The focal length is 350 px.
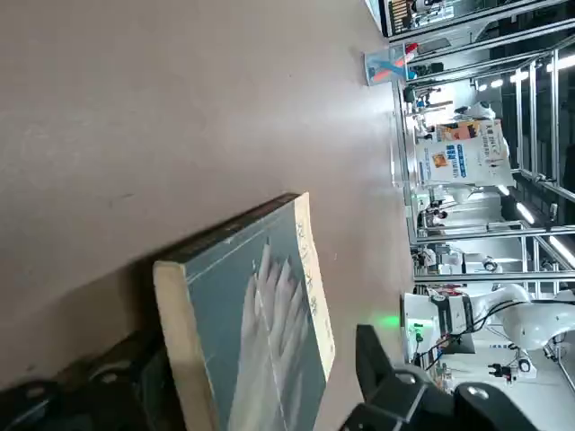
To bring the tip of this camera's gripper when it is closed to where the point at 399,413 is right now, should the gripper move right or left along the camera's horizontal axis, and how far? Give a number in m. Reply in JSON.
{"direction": "right", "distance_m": 0.034}

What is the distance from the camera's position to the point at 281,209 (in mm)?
231

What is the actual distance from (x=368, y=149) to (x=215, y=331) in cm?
72.6

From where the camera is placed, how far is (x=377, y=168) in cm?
92.1

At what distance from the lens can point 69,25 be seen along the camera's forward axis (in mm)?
130

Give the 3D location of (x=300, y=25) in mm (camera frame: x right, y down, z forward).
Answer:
(13, -227, 403)

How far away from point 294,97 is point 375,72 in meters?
0.637

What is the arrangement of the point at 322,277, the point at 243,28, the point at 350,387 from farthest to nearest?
1. the point at 350,387
2. the point at 322,277
3. the point at 243,28

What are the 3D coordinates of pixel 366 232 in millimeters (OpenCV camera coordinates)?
(147, 22, 665)

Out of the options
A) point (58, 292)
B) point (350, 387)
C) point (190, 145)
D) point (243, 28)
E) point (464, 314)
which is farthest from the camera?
point (464, 314)

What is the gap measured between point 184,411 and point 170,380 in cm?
1.3

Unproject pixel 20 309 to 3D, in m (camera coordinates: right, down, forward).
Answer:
(-0.082, 0.027, 0.106)

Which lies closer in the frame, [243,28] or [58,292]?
[58,292]

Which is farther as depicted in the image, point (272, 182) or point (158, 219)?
point (272, 182)

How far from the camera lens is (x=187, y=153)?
0.619 ft

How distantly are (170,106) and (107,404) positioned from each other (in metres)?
0.141

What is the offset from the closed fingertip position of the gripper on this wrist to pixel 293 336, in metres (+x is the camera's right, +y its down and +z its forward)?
(0.011, 0.027, 0.079)

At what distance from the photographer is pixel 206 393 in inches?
4.97

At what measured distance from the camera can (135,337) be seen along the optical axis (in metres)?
0.145

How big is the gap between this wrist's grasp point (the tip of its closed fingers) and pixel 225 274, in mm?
34

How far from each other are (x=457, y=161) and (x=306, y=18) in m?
1.040

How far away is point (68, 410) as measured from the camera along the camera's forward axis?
95 mm

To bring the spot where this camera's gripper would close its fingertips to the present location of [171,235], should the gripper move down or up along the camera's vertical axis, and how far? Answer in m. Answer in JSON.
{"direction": "up", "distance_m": 0.043}

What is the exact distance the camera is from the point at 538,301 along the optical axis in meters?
1.001

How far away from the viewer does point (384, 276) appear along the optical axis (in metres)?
0.859

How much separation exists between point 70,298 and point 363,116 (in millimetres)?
744
